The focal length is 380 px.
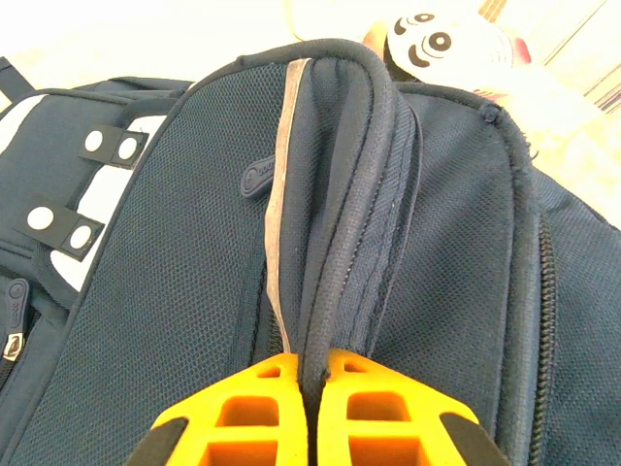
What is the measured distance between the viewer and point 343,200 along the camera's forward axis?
83 mm

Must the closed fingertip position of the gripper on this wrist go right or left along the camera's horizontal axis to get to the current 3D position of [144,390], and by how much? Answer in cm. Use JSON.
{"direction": "left", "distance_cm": 5.4}

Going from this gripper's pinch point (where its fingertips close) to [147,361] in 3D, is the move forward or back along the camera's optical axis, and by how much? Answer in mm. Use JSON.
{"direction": "forward", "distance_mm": 31}

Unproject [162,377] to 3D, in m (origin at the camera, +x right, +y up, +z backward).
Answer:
(-0.046, -0.046, -0.121)

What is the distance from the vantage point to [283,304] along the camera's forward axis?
10.3 cm

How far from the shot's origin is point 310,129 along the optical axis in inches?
4.33

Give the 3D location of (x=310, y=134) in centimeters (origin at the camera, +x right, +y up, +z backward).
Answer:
(0.1, 2.8, -11.0)

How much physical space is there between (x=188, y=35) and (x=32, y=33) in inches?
6.17

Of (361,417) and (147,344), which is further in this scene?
(147,344)

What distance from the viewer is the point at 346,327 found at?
8.9 centimetres

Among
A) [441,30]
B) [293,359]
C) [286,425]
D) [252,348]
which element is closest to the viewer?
[286,425]

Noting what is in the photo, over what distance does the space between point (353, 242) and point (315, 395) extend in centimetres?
3.1

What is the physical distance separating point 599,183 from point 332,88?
488mm

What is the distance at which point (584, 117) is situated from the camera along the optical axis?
0.495 metres

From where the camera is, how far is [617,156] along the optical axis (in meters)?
0.477

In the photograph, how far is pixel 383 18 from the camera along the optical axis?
17.26 inches

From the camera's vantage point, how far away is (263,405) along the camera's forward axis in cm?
7.1

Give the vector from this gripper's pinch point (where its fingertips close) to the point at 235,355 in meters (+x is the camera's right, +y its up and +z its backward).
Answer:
(-0.024, -0.003, -0.023)

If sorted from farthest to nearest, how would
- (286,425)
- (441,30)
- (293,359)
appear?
1. (441,30)
2. (293,359)
3. (286,425)

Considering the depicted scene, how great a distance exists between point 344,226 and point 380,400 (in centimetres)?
3.5

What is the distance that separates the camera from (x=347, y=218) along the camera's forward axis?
0.081 metres

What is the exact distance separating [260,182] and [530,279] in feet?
0.270

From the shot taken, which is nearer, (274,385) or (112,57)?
(274,385)

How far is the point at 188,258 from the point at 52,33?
1.377 feet

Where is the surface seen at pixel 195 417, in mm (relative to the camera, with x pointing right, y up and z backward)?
(-19, -31, -63)

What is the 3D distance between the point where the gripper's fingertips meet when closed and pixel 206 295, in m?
0.049

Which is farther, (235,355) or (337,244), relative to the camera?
(235,355)
